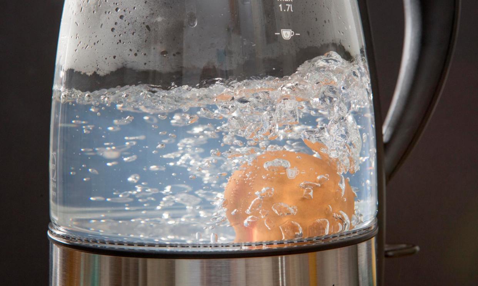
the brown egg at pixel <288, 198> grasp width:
4 cm
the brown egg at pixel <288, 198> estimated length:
5 cm
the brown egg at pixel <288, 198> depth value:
32 cm
